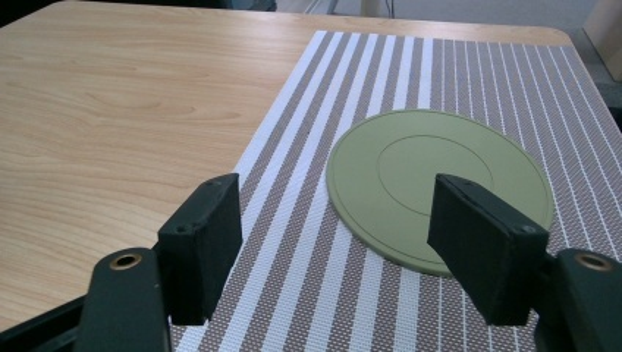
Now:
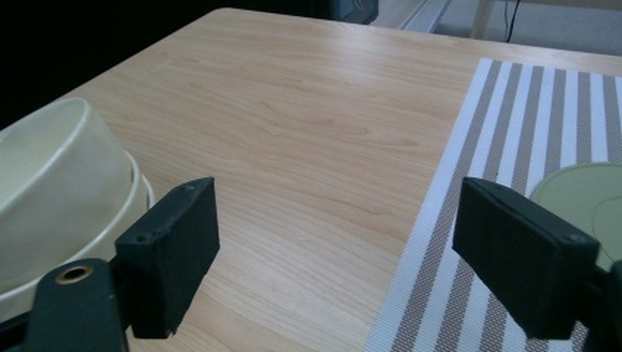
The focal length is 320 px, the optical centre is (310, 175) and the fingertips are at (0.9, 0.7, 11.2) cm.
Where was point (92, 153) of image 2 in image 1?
out of view
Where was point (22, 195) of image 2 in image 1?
out of view
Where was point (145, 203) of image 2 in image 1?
out of view
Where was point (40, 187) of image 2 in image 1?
out of view
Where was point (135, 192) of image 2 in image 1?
out of view
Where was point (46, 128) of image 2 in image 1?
out of view
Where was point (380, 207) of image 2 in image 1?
[191, 181]
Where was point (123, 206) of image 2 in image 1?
out of view
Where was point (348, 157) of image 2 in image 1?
[168, 137]
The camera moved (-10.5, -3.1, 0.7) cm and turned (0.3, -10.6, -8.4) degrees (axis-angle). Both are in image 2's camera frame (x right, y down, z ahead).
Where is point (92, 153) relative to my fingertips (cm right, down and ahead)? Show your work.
Same point in image 1: out of view, so can't triangulate
Depth ≈ 16.0 cm
Right of the camera = (x − centre x) × depth ÷ focal length = (92 − 310) × 16.0 ÷ 320 = -10.9 cm
Down from the camera = (y − centre y) × depth ÷ focal length = (153 − 175) × 16.0 ÷ 320 = -1.1 cm
From the fingertips = (right, down, depth) − fingertips = (-10.9, -1.1, 16.0) − (0.9, 0.7, 11.2) = (-11.8, -1.8, 4.8) cm
Would closing now pinch that exact spot? no
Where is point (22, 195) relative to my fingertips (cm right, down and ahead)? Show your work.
Same point in image 1: out of view, so can't triangulate
Depth ≈ 13.4 cm
Right of the camera ≈ -12.2 cm
Down from the camera ≈ 0.9 cm
From the fingertips = (right, down, depth) − fingertips = (-12.2, 0.9, 13.4) − (0.9, 0.7, 11.2) = (-13.1, 0.2, 2.2) cm
Would closing now pinch that exact spot? no
